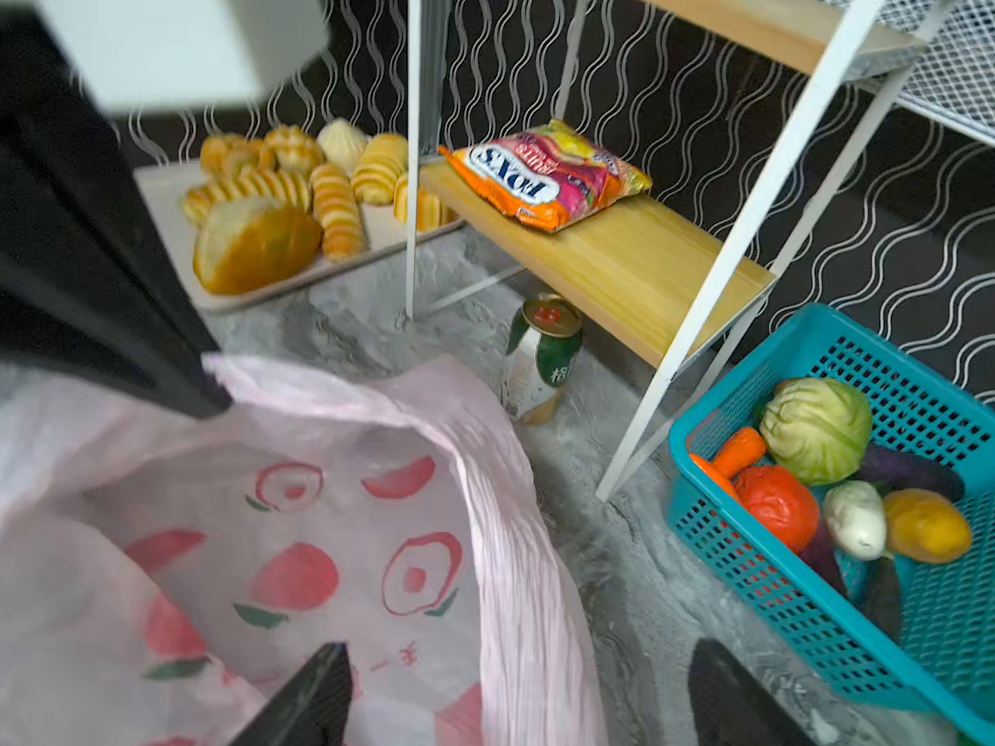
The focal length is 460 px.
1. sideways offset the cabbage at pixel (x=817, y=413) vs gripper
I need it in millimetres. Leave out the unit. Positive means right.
+275
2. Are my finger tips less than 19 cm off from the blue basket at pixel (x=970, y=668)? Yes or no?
no
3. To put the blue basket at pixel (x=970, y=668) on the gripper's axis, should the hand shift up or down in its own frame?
down
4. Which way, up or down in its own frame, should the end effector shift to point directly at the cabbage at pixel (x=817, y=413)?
down
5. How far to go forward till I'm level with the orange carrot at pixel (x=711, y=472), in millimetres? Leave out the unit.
237
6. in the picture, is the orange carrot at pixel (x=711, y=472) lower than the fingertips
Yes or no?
no
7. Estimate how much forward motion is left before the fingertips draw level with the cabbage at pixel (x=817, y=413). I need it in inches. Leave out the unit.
12.1
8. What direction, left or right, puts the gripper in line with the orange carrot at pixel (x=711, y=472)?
right
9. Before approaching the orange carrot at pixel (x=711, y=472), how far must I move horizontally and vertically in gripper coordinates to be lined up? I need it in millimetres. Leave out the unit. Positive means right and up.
(+154, -120)
